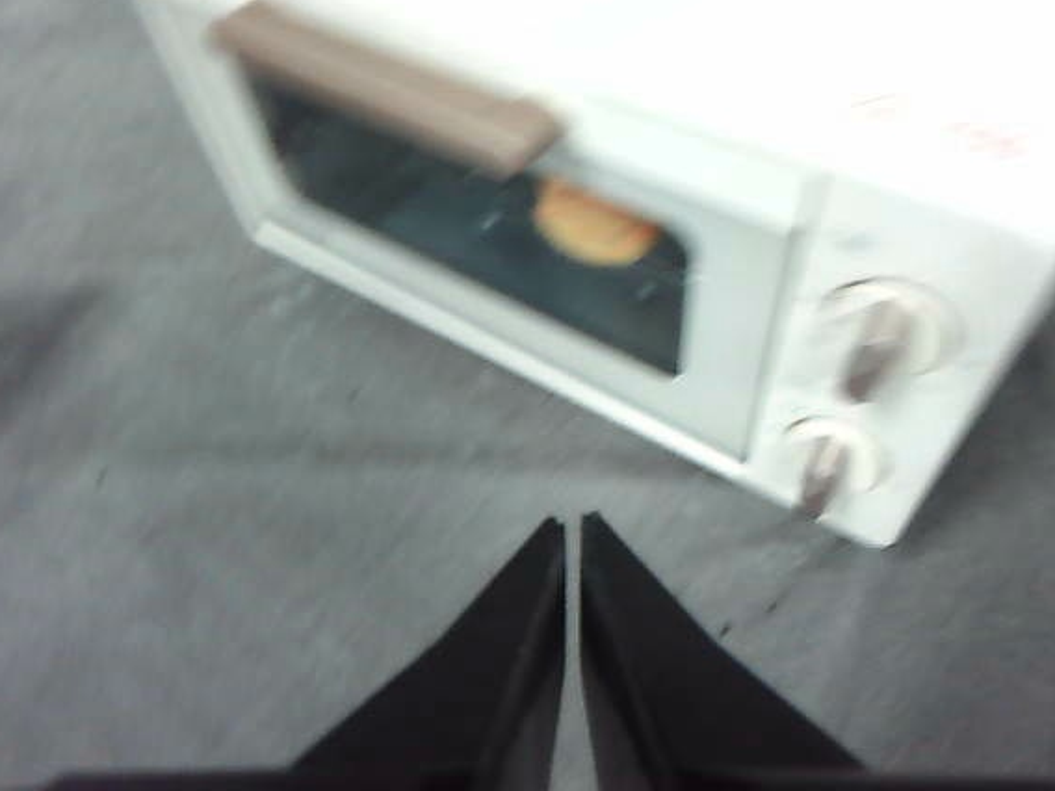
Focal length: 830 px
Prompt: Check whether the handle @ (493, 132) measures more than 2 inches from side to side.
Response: No

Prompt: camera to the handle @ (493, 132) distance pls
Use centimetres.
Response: 24.8

